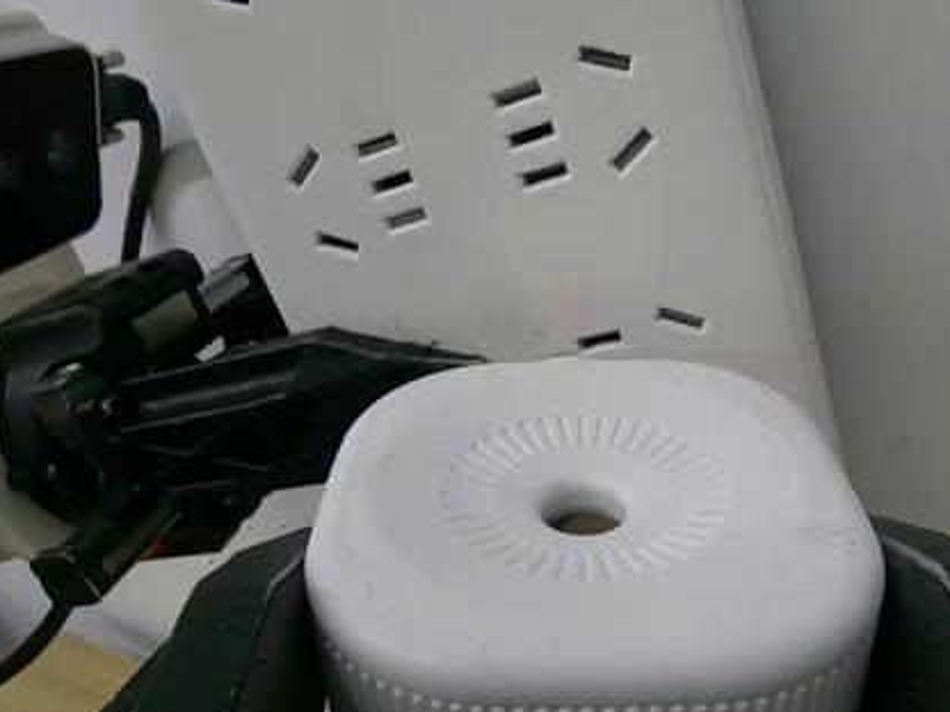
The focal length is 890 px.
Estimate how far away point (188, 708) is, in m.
0.066
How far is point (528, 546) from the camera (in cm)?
8.6
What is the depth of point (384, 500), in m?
0.092
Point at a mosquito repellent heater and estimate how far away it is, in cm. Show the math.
Location: (585, 594)
Edges: (323, 663), (871, 648)
Size in the image = √((871 − 323)² + (663 − 648)²) = 548 px
Real size ≈ 4.9 cm
Distance = focal length × real size ÷ size in the image = 890 × 4.9 ÷ 548 = 8.0 cm
